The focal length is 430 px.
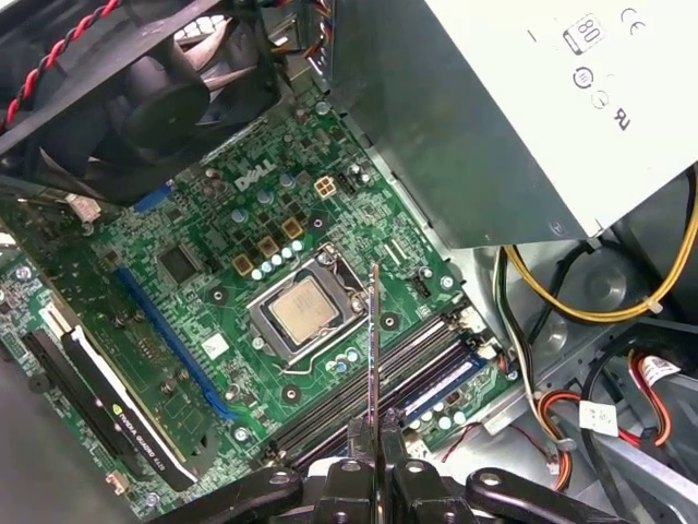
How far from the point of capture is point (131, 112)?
15.0 centimetres

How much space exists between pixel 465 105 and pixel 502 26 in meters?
0.025

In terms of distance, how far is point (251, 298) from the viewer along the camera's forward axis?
0.859 ft

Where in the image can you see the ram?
[373,340]

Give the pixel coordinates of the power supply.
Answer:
[513, 121]

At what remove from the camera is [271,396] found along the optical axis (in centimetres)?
26.5

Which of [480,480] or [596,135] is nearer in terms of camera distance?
[480,480]

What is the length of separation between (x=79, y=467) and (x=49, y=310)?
9.4 cm

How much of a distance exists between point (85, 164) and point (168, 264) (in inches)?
4.07

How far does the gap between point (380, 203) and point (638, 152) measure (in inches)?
6.09

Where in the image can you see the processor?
(307, 309)

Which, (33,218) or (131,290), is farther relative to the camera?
(131,290)

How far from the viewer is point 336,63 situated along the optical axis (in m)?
0.233

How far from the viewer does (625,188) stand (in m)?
0.130

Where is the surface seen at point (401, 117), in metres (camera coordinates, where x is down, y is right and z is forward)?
(-0.070, 0.025, 0.201)

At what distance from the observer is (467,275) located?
0.283 m

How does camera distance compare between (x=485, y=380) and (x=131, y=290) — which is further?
(x=485, y=380)

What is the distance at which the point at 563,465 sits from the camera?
0.247 meters

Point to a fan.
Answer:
(165,76)

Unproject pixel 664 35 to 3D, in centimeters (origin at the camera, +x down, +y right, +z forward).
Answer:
(-7.0, 9.6, 12.9)

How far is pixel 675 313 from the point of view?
10.99 inches
